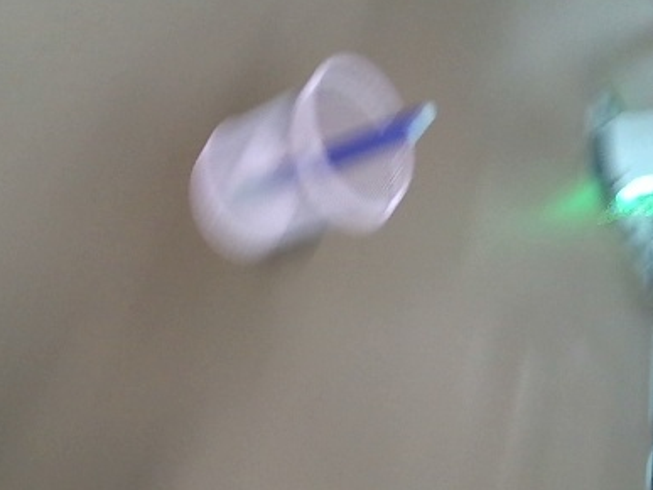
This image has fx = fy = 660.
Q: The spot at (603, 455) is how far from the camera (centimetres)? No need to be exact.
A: 77 centimetres
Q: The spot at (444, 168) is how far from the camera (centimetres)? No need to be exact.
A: 64 centimetres
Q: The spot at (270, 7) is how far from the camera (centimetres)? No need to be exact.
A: 50 centimetres
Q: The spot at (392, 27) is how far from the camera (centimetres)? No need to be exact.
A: 62 centimetres
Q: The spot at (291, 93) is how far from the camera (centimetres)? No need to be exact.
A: 49 centimetres
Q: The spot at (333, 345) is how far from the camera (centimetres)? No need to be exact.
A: 47 centimetres
